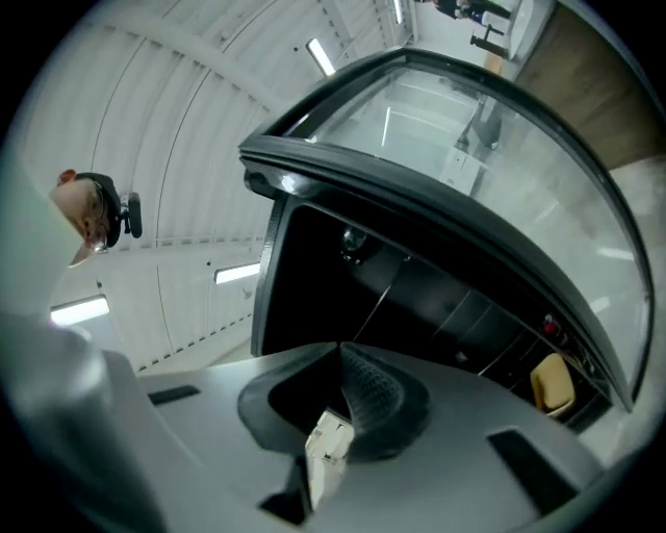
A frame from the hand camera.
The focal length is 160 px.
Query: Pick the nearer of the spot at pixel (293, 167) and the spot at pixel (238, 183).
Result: the spot at pixel (293, 167)
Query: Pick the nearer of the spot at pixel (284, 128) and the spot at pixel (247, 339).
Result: the spot at pixel (284, 128)
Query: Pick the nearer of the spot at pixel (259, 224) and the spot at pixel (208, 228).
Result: the spot at pixel (208, 228)
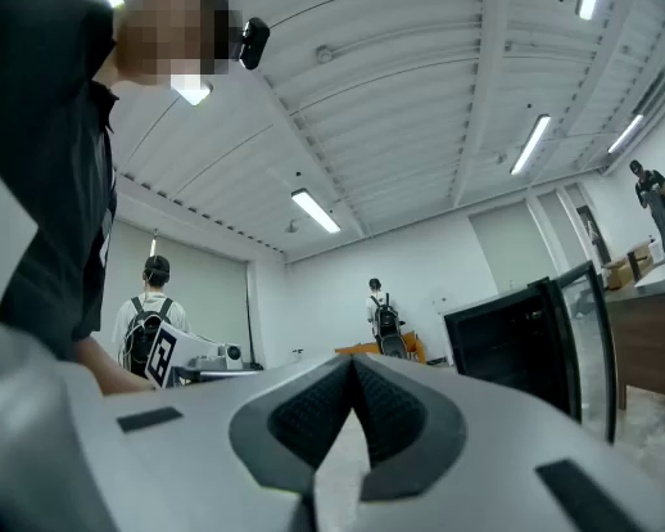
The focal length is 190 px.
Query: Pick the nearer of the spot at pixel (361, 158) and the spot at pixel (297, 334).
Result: the spot at pixel (361, 158)
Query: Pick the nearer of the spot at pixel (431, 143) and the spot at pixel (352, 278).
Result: the spot at pixel (431, 143)
